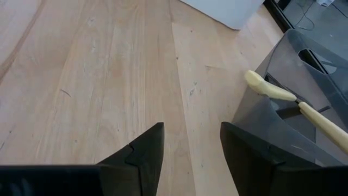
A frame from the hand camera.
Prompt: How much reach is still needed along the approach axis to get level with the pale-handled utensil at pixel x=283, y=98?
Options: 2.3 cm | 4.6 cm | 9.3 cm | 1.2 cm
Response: 9.3 cm

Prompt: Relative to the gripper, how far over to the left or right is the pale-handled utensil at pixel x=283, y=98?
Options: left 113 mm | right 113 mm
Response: right 113 mm

